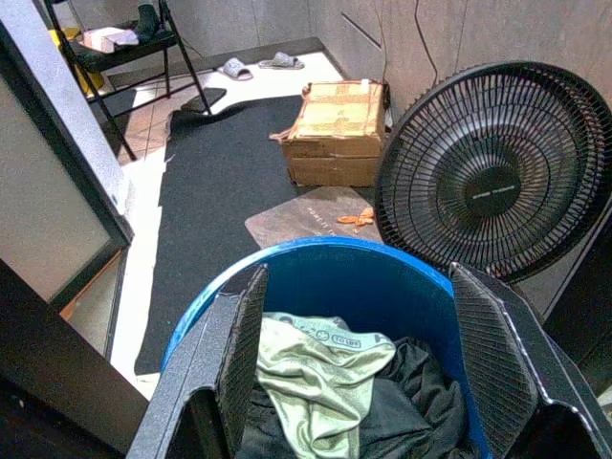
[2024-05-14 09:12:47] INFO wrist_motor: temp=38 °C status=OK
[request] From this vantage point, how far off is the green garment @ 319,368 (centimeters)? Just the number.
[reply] 39
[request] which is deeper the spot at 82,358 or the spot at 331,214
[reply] spot at 331,214
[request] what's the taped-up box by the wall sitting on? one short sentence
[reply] It's sitting on a dark mat on the floor.
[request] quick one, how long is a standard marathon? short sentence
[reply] A standard marathon is about 42.2 km long.
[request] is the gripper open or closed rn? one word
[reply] Open
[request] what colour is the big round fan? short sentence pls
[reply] The fan is black.
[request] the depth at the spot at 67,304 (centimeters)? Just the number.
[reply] 104
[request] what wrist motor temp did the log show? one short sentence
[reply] The log showed a wrist motor temp of 38 °C.
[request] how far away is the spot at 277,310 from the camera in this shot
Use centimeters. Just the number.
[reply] 48
